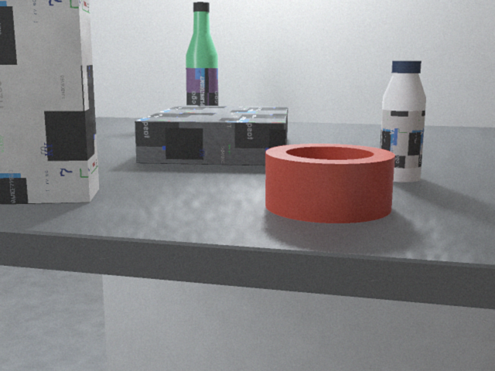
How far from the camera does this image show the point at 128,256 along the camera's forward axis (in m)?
0.407

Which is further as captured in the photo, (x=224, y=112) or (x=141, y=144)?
(x=224, y=112)

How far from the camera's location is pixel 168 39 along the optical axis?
1238 mm

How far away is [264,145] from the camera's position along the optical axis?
0.690 meters

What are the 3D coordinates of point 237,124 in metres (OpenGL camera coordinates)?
(-0.013, 0.074, -0.687)

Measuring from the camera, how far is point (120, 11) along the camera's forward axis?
1.248 m

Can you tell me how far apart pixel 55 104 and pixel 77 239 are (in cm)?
13.7

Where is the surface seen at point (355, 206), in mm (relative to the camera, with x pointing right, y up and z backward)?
(85, -17, -444)

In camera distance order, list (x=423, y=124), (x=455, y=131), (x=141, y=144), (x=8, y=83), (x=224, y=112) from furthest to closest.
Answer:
(x=455, y=131) → (x=224, y=112) → (x=141, y=144) → (x=423, y=124) → (x=8, y=83)

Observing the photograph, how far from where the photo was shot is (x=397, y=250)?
0.383m

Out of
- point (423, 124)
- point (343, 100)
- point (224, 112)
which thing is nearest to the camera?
point (423, 124)

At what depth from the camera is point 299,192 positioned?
449 millimetres

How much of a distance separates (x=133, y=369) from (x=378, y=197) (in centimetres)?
115.4

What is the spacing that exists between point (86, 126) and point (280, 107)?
466mm

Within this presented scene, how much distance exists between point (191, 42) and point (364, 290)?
2.463 feet

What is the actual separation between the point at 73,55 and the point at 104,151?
33.0 cm

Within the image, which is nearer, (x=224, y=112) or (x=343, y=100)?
(x=224, y=112)

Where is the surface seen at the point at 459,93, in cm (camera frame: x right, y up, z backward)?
(42.6, 18.6, -113.4)

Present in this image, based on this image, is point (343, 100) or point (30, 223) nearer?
point (30, 223)

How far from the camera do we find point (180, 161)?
70.3 cm

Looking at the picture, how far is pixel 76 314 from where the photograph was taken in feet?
6.416

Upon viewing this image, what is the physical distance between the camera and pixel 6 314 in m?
1.953

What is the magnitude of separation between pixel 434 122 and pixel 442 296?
0.856 m
